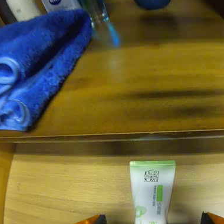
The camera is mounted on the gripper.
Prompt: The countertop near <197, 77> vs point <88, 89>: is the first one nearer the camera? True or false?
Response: true

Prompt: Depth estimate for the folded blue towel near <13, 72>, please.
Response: 14.3 cm

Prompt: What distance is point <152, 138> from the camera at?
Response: 12.8 cm

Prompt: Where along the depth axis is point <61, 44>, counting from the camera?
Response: 18.5 cm

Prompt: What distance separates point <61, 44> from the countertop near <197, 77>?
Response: 13.7 cm

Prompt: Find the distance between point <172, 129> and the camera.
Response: 12.1 cm

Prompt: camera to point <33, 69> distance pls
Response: 15.7 cm

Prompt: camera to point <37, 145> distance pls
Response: 30.4 cm

